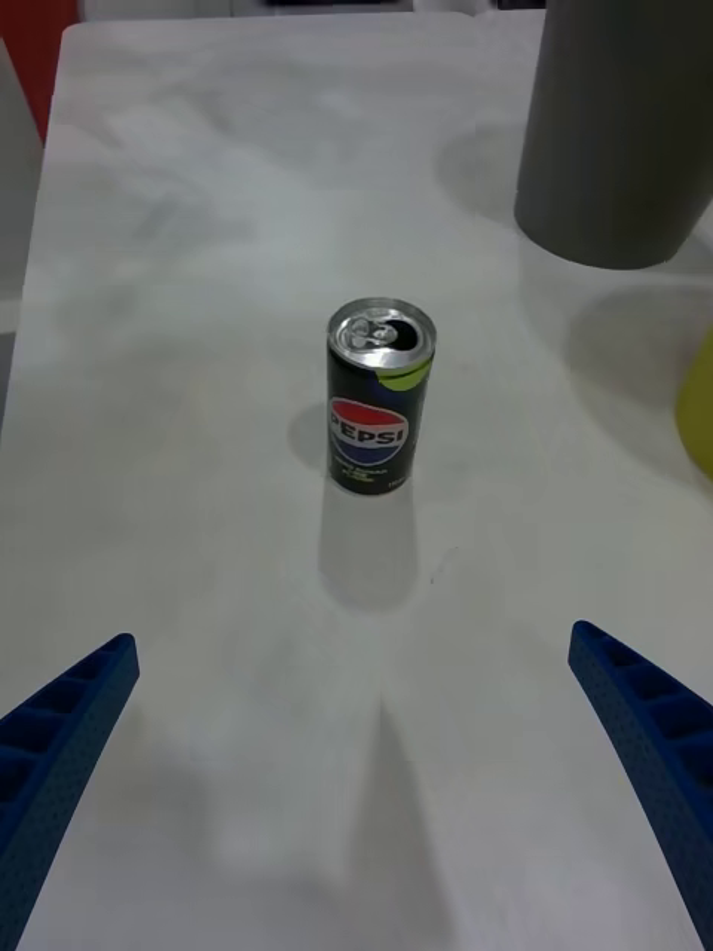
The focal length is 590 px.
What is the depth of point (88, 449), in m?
0.352
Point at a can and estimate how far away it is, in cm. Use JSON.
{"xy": [378, 364], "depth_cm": 26.4}
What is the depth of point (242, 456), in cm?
35.4
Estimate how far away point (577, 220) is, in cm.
47.2
